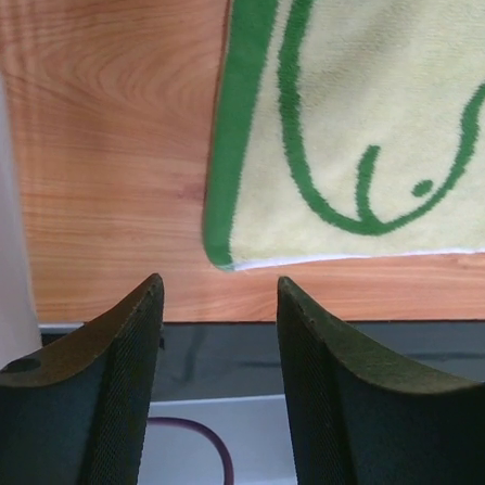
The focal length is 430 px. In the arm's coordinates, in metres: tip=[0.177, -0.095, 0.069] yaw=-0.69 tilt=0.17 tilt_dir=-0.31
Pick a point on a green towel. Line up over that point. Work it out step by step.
Green towel: pixel (390, 124)
Where the gripper would land: (198, 174)
Error right in the image ~ 0.086 m
Error up in the image ~ 0.019 m
Image right, in the arm's axes = (cos(yaw), sin(yaw)) = (cos(-0.69), sin(-0.69)) = (0.771, -0.637)
Image up, in the arm's axes = (-sin(yaw), cos(yaw)) = (0.637, 0.771)
Move = error right * image right + error up * image up = 0.086 * (0.771, -0.637) + 0.019 * (0.637, 0.771) = (0.078, -0.040) m
Goal = tip + move = (0.177, -0.095) + (0.078, -0.040) = (0.255, -0.135) m
Length of the move = sqrt(0.078**2 + (-0.040)**2) = 0.088 m
Already lined up (within 0.02 m)? 0.088 >= 0.02, so no
